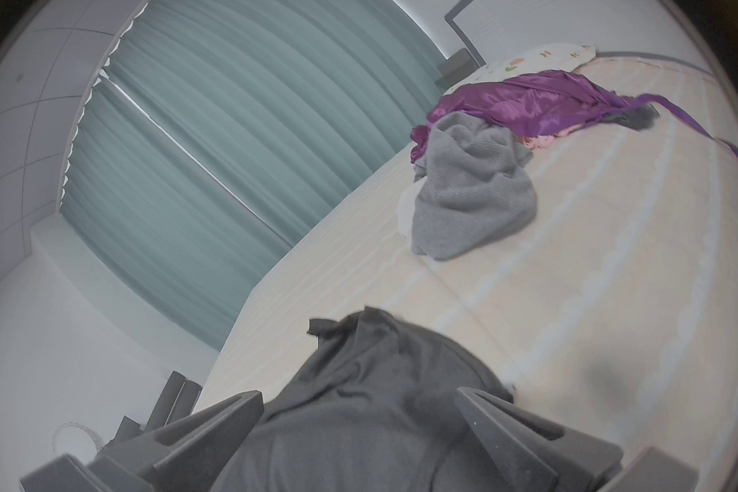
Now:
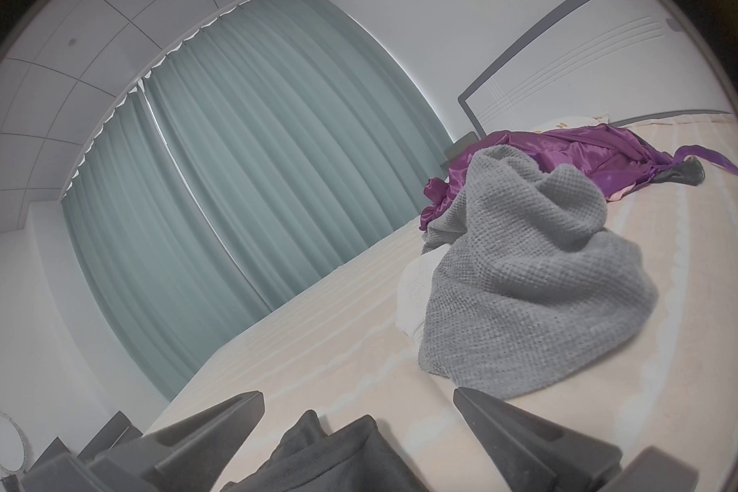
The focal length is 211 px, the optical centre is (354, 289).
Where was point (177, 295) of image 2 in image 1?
[201, 253]
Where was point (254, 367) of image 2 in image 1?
[300, 285]
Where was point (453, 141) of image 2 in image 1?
[446, 57]
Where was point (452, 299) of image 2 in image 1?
[423, 212]
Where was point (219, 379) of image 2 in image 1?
[270, 304]
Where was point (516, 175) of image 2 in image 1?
[452, 143]
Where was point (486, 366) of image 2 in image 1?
[439, 243]
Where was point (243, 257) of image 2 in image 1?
[255, 203]
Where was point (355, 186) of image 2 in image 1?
[351, 115]
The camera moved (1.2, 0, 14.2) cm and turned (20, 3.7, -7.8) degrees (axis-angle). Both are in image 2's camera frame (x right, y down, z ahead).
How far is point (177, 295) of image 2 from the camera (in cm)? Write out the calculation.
In image 1: (201, 253)
Lens distortion: too large to triangulate
Estimated depth ≈ 134.6 cm
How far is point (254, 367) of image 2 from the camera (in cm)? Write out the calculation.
In image 1: (300, 285)
Lens distortion: too large to triangulate
Estimated depth ≈ 40.8 cm
